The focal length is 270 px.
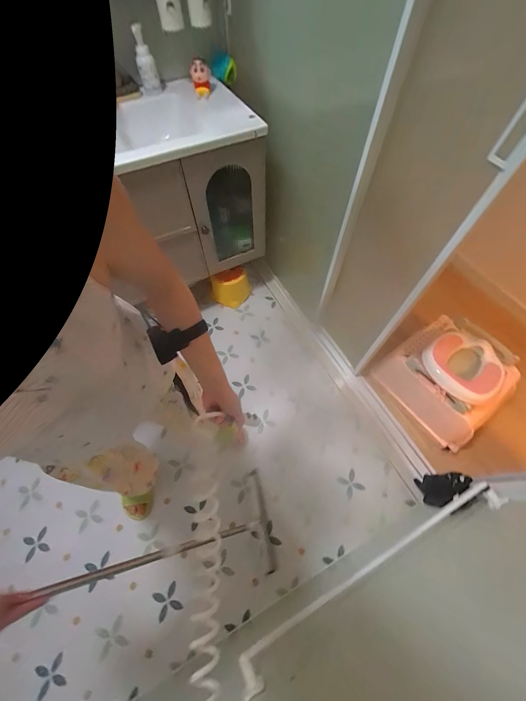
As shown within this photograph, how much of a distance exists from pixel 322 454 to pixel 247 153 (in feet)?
3.825

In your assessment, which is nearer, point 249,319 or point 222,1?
point 222,1

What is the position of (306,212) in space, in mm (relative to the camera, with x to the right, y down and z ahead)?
(202, -638, 1252)

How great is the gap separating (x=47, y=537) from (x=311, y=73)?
5.684 feet

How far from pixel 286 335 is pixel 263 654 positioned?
1.167 meters

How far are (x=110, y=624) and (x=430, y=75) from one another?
165.1cm

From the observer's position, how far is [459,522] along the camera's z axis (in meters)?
0.755

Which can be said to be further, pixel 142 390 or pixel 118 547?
pixel 118 547

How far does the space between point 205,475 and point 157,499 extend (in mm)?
205

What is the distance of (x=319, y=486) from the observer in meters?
1.110

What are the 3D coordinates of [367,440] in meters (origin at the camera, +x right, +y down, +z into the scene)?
(0.455, 0.392, 1.185)

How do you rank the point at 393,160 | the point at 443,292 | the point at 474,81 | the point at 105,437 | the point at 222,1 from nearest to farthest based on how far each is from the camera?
the point at 474,81
the point at 105,437
the point at 393,160
the point at 222,1
the point at 443,292

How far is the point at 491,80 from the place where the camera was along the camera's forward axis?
15.00 inches

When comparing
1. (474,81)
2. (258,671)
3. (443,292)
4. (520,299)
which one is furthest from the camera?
(443,292)

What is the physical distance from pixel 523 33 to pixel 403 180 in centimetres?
57.9

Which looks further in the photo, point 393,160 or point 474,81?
point 393,160

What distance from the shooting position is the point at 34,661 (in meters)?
0.880

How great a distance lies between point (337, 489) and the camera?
3.620 feet

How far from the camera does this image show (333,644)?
0.606 m

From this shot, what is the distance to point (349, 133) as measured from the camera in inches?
30.22

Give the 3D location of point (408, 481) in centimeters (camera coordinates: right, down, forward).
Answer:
(58.9, 52.9, 109.4)

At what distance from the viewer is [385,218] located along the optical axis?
1058 mm

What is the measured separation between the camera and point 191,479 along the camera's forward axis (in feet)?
3.678
